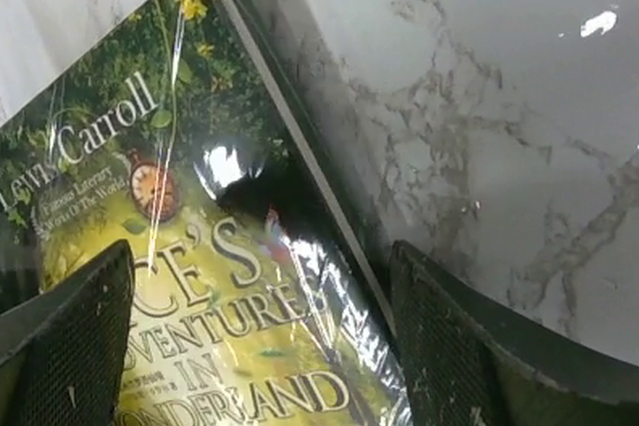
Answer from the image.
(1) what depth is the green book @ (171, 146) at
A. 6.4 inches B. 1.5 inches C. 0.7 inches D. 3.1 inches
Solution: A
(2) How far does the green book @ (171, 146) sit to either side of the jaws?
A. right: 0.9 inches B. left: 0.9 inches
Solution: B
